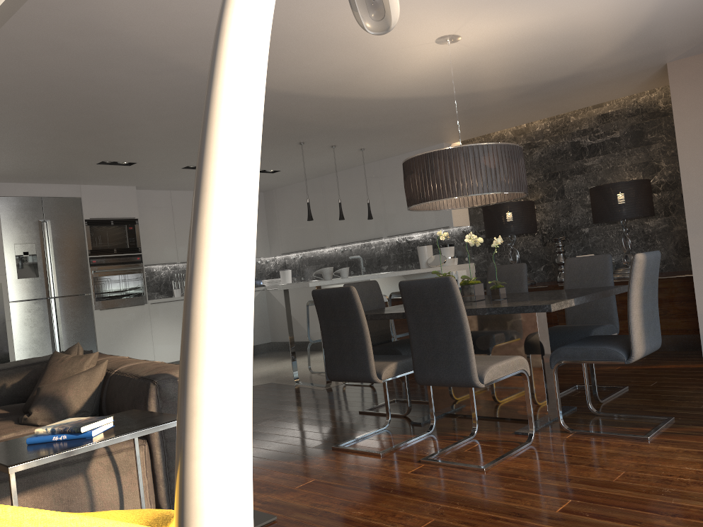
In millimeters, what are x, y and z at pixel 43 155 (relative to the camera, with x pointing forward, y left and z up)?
(6299, 2928, 1036)

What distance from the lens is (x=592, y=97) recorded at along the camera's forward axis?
19.5 ft

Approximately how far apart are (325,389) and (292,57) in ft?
9.92

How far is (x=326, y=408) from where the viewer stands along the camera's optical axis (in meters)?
4.98

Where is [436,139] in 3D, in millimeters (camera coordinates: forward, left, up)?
(7303, -1007, 1464)

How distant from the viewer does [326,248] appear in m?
9.62

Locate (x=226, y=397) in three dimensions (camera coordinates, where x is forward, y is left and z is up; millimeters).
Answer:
(387, 75, -81)

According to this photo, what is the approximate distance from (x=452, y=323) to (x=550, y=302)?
56 cm

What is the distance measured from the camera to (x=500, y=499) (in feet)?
8.57

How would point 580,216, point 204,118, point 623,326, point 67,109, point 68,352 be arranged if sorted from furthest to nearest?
point 580,216 → point 623,326 → point 67,109 → point 68,352 → point 204,118

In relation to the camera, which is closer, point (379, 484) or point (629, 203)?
point (379, 484)

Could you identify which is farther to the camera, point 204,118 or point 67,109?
point 67,109

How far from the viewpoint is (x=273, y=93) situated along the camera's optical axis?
4.95m

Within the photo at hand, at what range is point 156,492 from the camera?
116 inches

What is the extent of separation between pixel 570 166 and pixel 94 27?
498cm

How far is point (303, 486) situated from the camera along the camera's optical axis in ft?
10.4

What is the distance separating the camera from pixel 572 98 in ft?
19.4

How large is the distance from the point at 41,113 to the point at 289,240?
16.6 feet

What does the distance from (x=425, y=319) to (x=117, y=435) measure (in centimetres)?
152

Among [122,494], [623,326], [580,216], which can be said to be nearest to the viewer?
[122,494]

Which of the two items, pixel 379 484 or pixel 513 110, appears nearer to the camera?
pixel 379 484

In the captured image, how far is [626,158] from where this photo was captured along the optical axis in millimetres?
6247

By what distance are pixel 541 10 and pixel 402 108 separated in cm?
215
